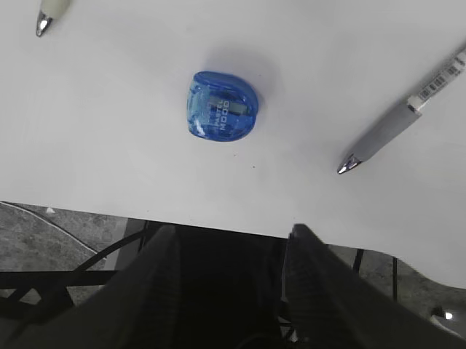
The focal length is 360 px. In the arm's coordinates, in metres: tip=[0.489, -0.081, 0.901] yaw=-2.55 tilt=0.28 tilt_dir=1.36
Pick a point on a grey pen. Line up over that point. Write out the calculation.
Grey pen: at (400, 116)
Spot straight below the gripper: (265, 96)
Error right in the image ~ 0.075 m
Error up in the image ~ -0.002 m
Image right, in the arm's axes = (cos(yaw), sin(yaw)) = (cos(-2.55), sin(-2.55)) = (-0.830, -0.558)
Image up, in the arm's axes = (-sin(yaw), cos(yaw)) = (0.558, -0.830)
Move = error right * image right + error up * image up = 0.075 * (-0.830, -0.558) + (-0.002) * (0.558, -0.830) = (-0.063, -0.040) m
New position = tip + move = (0.489, -0.081) + (-0.063, -0.040) = (0.426, -0.121) m
Length of the move = sqrt((-0.063)**2 + (-0.040)**2) = 0.075 m
Lined up before the move (within 0.02 m)? 0.075 >= 0.02, so no
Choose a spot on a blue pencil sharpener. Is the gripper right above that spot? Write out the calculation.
Blue pencil sharpener: at (222, 101)
Spot straight below the gripper: (265, 96)
Error right in the image ~ -0.023 m
Error up in the image ~ 0.003 m
Image right, in the arm's axes = (cos(yaw), sin(yaw)) = (cos(-2.55), sin(-2.55)) = (-0.830, -0.558)
Image up, in the arm's axes = (-sin(yaw), cos(yaw)) = (0.558, -0.830)
Move = error right * image right + error up * image up = -0.023 * (-0.830, -0.558) + 0.003 * (0.558, -0.830) = (0.021, 0.010) m
New position = tip + move = (0.489, -0.081) + (0.021, 0.010) = (0.510, -0.071) m
Length of the move = sqrt(0.021**2 + 0.010**2) = 0.023 m
Lined up (within 0.02 m)? 0.023 >= 0.02, so no
